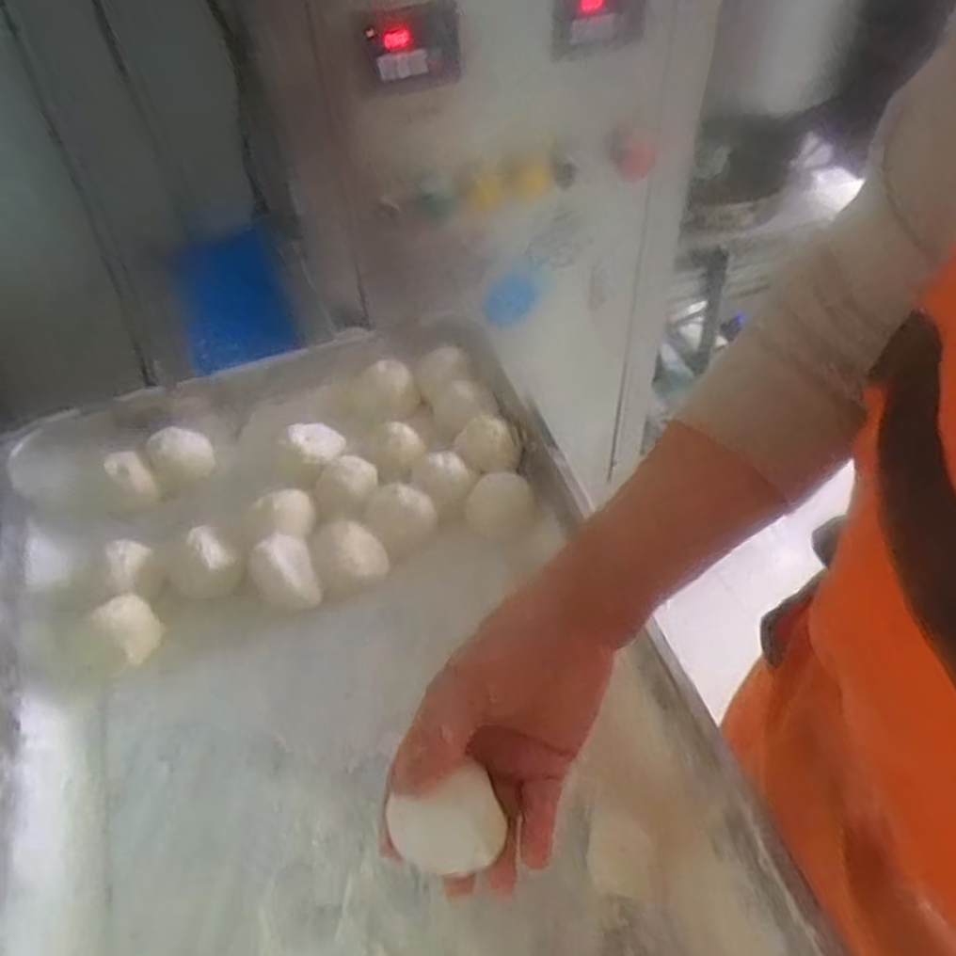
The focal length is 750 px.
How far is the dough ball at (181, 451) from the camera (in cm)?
57.3
